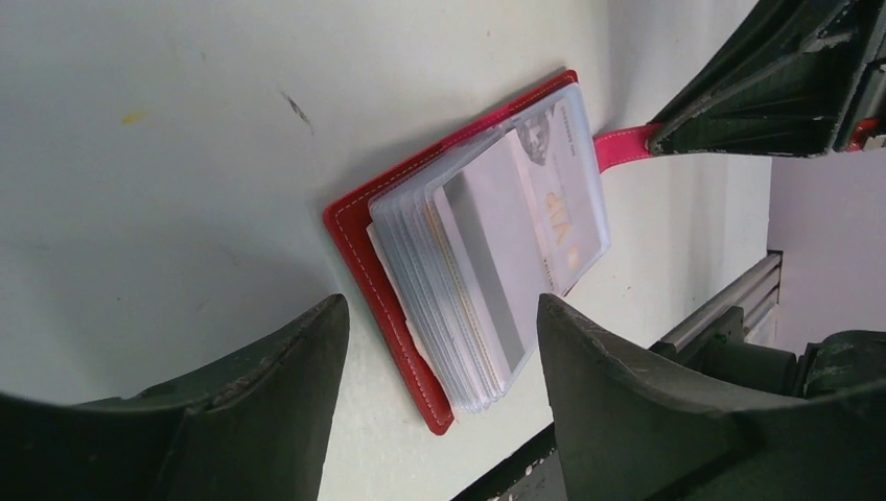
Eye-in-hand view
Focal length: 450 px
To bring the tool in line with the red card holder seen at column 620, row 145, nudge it right.
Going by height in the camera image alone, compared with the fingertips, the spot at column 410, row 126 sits higher.
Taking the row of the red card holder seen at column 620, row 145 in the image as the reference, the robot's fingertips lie below it.
